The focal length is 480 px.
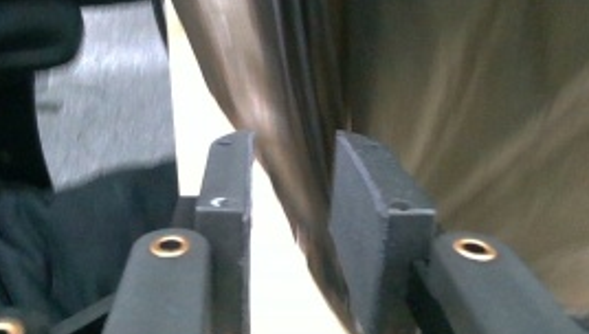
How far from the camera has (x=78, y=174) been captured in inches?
44.56

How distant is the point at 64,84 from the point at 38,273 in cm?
117.3

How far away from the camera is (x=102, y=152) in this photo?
1.171 meters

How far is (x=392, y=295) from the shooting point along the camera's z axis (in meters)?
0.081

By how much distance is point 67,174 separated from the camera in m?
1.133

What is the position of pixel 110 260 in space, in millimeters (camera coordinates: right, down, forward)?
(-132, 67, 333)

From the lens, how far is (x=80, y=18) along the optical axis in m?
0.378

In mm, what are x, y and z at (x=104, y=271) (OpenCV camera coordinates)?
(-135, 74, 330)

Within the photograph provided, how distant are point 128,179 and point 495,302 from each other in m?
0.344

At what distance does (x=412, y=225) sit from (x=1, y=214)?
0.351 metres

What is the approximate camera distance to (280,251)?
24.6 cm

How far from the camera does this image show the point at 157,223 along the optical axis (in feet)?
1.152

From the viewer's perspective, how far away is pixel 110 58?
138.9 centimetres

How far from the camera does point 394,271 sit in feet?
0.260

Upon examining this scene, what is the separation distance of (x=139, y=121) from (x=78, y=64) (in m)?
0.354

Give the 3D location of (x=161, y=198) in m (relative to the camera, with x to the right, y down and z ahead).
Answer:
(-0.102, 0.024, 0.359)
